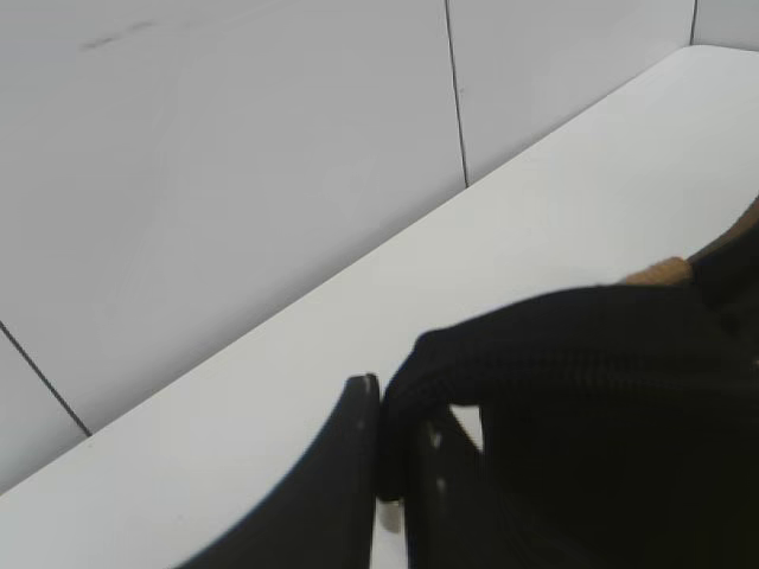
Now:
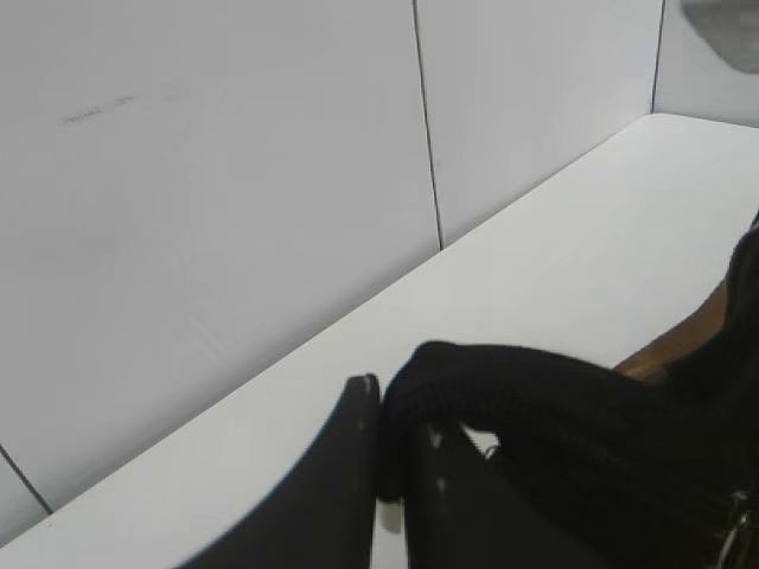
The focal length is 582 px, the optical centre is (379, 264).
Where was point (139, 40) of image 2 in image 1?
out of view
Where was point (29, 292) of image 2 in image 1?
[57, 220]
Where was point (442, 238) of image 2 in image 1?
[468, 173]
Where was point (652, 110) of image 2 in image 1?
[691, 42]
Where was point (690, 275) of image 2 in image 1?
[724, 208]
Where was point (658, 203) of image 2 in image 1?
[694, 136]
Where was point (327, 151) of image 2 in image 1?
[348, 82]
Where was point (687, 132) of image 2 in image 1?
[727, 63]
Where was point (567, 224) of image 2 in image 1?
[597, 159]
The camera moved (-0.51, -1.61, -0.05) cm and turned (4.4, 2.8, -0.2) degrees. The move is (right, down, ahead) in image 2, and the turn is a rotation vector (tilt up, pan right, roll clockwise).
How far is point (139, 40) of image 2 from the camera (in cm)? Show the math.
Match in image 1: out of view, so can't triangulate
Estimated depth ~ 33.4 cm
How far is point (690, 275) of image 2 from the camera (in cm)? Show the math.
Match in image 1: (724, 208)
Lens distortion: small
Without the rotation = (724, 208) rotated by (-4.4, -2.8, 0.2) degrees = (685, 255)
Shift in y = 255 - 275 = -20 px
Pixels from centre = 255 - 264 = -9 px
Depth = (focal length * move down - pixels from centre * move ahead) / shift = (582 * (-1.61) - (-9) * (-0.05)) / (-20) = (-937.02 - 0.45) / (-20) = -937.47 / (-20) = 46.9 cm
